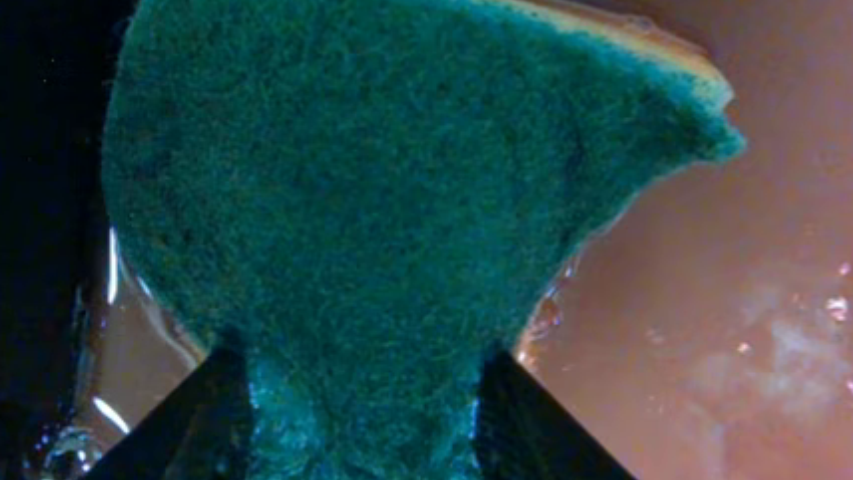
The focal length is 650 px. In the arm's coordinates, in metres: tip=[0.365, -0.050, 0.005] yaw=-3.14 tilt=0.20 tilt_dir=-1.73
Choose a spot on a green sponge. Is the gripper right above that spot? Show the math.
Green sponge: pixel (389, 128)
Where the gripper would land: (356, 387)
Error right in the image ~ 0.004 m
Error up in the image ~ 0.041 m
Image right, in the arm's axes = (cos(yaw), sin(yaw)) = (cos(-3.14), sin(-3.14)) = (-1.000, -0.002)
Image up, in the arm's axes = (-sin(yaw), cos(yaw)) = (0.002, -1.000)
Move = error right * image right + error up * image up = 0.004 * (-1.000, -0.002) + 0.041 * (0.002, -1.000) = (-0.004, -0.041) m
Goal = tip + move = (0.365, -0.050) + (-0.004, -0.041) = (0.361, -0.091) m
Distance to move = sqrt((-0.004)**2 + (-0.041)**2) = 0.041 m
Lined up (within 0.02 m)? 0.041 >= 0.02, so no
